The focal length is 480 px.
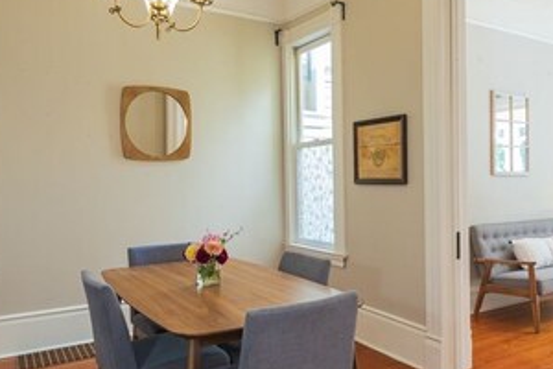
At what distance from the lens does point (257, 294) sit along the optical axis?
213 centimetres

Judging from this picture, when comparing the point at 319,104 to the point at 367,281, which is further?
the point at 319,104

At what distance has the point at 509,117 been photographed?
480 cm

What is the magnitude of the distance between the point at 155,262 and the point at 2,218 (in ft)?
3.84

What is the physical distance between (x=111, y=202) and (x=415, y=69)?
94.8 inches

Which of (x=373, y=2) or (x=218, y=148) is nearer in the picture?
(x=373, y=2)

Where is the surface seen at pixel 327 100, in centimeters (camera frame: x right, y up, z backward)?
(45, 72, -415)

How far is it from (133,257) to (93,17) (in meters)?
1.84

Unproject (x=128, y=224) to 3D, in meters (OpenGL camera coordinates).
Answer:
(-1.13, -0.31, -3.79)

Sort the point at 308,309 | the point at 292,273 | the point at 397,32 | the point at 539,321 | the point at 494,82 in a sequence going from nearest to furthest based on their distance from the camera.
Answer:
the point at 308,309, the point at 292,273, the point at 397,32, the point at 539,321, the point at 494,82

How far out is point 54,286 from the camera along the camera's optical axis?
11.6 ft

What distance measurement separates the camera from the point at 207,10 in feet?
13.5

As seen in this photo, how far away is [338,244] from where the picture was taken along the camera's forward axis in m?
3.85

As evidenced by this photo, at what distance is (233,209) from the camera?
4218 mm

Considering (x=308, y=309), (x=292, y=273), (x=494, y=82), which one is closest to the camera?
(x=308, y=309)

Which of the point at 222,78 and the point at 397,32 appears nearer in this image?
the point at 397,32

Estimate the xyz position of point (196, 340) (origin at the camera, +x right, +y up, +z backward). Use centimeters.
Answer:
(-27, -53, -167)

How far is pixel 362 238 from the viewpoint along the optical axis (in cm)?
364

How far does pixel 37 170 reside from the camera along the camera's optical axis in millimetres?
3484

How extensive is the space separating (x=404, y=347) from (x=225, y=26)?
9.60 feet

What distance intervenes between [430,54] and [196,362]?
7.48ft

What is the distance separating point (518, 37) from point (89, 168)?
169 inches

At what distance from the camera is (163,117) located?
3.91m
